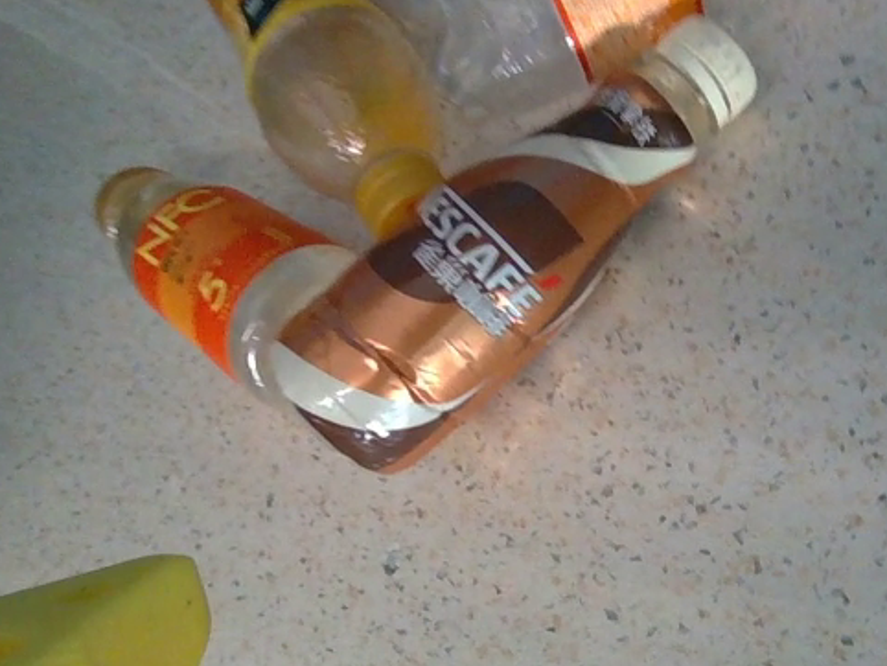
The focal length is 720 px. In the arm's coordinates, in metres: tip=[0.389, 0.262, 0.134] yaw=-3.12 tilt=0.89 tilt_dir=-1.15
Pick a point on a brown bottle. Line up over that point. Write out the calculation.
Brown bottle: at (449, 306)
Spot straight below the gripper: (752, 581)
Error right in the picture ≈ -0.060 m
Error up in the picture ≈ 0.070 m
Picture right, in the arm's axes = (cos(yaw), sin(yaw)) = (cos(-3.12), sin(-3.12)) = (-1.000, -0.022)
Picture up, in the arm's axes = (-sin(yaw), cos(yaw)) = (0.022, -1.000)
Move = error right × picture right + error up × picture up = -0.060 × (-1.000, -0.022) + 0.070 × (0.022, -1.000) = (0.062, -0.069) m
Target = tip + move = (0.389, 0.262) + (0.062, -0.069) = (0.451, 0.193) m
Distance to move = √(0.062² + (-0.069)²) = 0.093 m
Lined up to begin with (within 0.02 m)? 0.093 ≥ 0.02, so no
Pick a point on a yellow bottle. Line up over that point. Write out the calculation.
Yellow bottle: at (339, 94)
Spot straight below the gripper: (752, 581)
Error right in the picture ≈ -0.109 m
Error up in the picture ≈ 0.154 m
Picture right, in the arm's axes = (cos(yaw), sin(yaw)) = (cos(-3.12), sin(-3.12)) = (-1.000, -0.022)
Picture up, in the arm's axes = (-sin(yaw), cos(yaw)) = (0.022, -1.000)
Move = error right × picture right + error up × picture up = -0.109 × (-1.000, -0.022) + 0.154 × (0.022, -1.000) = (0.112, -0.152) m
Target = tip + move = (0.389, 0.262) + (0.112, -0.152) = (0.501, 0.110) m
Distance to move = √(0.112² + (-0.152)²) = 0.189 m
Lined up to begin with (within 0.02 m)? 0.189 ≥ 0.02, so no
